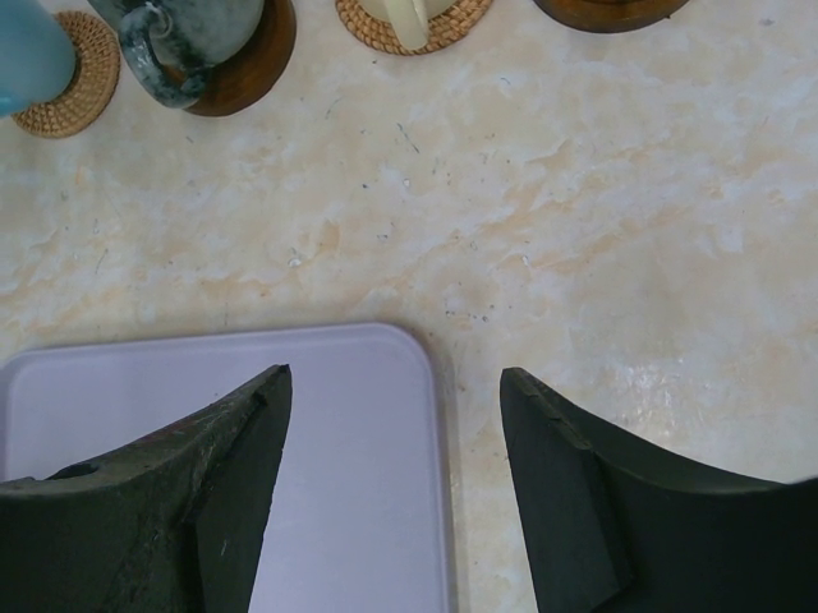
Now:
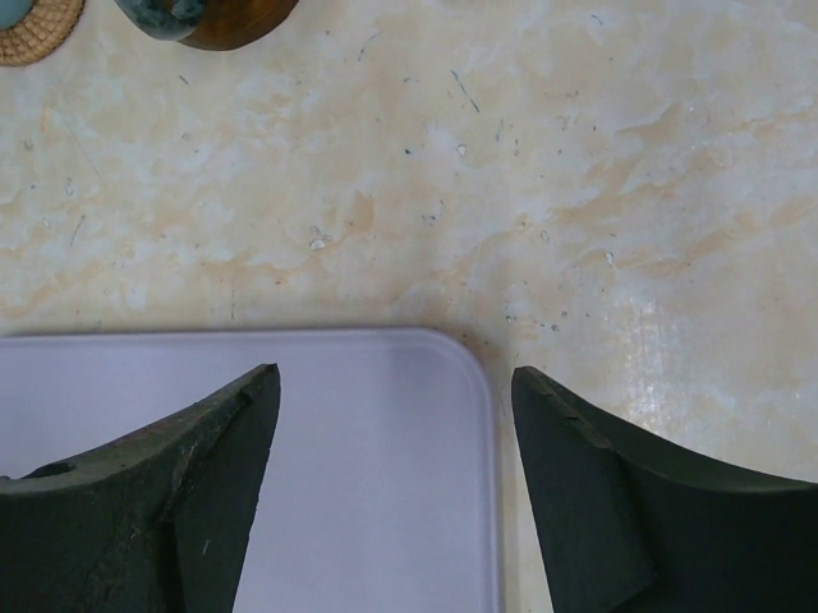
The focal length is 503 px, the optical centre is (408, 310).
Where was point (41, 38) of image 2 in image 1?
[81, 116]
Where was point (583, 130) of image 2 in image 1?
[499, 163]
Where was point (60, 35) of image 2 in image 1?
[95, 112]
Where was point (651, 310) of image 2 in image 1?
[560, 300]
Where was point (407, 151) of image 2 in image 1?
[364, 185]
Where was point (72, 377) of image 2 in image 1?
[91, 382]
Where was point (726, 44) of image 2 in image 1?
[603, 94]
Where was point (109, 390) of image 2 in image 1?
[122, 391]
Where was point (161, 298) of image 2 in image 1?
[168, 312]
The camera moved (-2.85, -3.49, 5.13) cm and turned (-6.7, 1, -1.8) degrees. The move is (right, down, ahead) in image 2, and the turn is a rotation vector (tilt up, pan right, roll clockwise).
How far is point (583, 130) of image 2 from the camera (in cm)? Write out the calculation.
In image 1: (499, 163)
Lens distortion: small
Corrected for the turn = (499, 163) rotated by (6.7, -1, 1.8) degrees = (499, 100)
Parallax in x = 499 - 583 = -84 px
Pixels from centre = 499 - 408 = 91 px
Depth = (focal length · move right - pixels from centre · move ahead) / parallax = (503 · (-2.85) - 91 · 5.13) / (-84) = (-1433.55 - 466.83) / (-84) = -1900.38 / (-84) = 22.6 cm
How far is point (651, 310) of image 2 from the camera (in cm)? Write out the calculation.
In image 1: (560, 300)
Lens distortion: small
Corrected for the turn = (560, 300) rotated by (6.7, -1, 1.8) degrees = (553, 246)
Parallax in x = 553 - 651 = -98 px
Pixels from centre = 553 - 408 = 145 px
Depth = (focal length · move right - pixels from centre · move ahead) / parallax = (503 · (-2.85) - 145 · 5.13) / (-98) = (-1433.55 - 743.85) / (-98) = -2177.4 / (-98) = 22.2 cm
